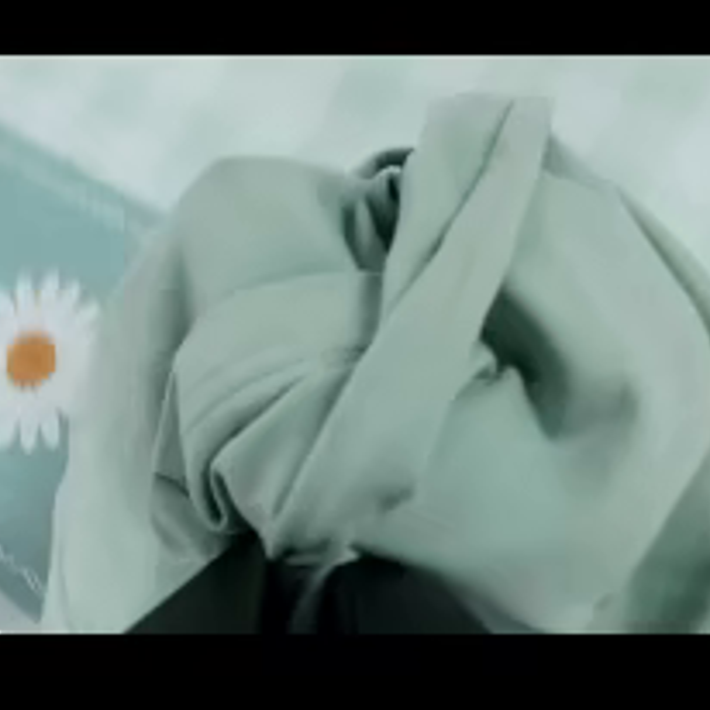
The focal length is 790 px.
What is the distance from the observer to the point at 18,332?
1.684 feet

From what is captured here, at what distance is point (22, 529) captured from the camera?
0.479m

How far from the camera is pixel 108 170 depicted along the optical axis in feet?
1.718

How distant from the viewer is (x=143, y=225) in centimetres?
50.8

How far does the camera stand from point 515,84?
480mm

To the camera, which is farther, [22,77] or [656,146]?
[22,77]

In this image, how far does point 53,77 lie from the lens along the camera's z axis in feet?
1.834

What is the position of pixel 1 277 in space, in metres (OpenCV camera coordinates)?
(-0.241, -0.053, 0.527)

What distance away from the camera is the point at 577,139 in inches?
18.15

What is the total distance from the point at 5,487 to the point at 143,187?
8.42 inches

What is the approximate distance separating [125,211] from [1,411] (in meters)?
0.155

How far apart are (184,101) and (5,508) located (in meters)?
0.291

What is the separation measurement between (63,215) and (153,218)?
0.227 ft

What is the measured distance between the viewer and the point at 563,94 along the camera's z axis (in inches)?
18.57

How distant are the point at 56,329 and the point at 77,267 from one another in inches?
1.71

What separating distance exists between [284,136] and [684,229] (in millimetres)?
240

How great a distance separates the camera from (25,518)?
0.480 metres

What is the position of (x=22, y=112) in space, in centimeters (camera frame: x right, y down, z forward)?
(-23.7, -17.3, 55.5)

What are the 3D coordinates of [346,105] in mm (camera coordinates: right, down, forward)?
(-6, -156, 502)
